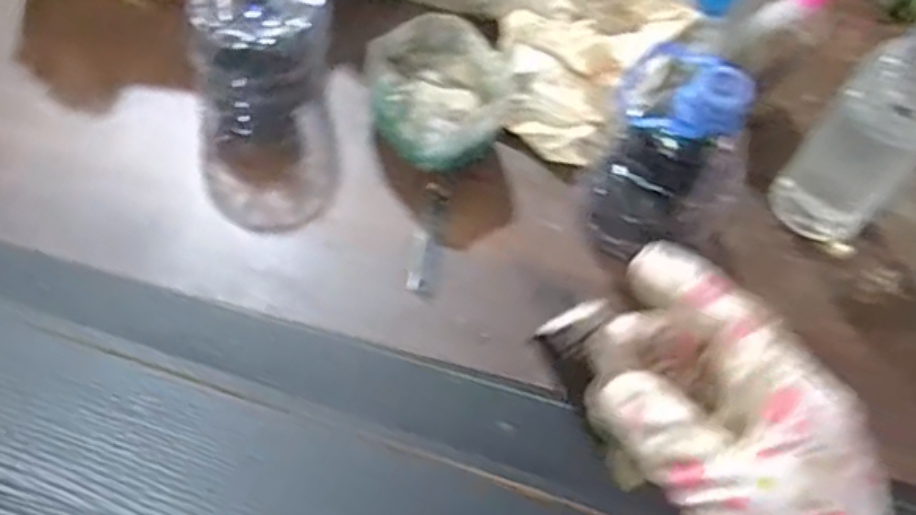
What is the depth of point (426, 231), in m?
0.658
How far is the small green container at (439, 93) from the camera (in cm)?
67.6
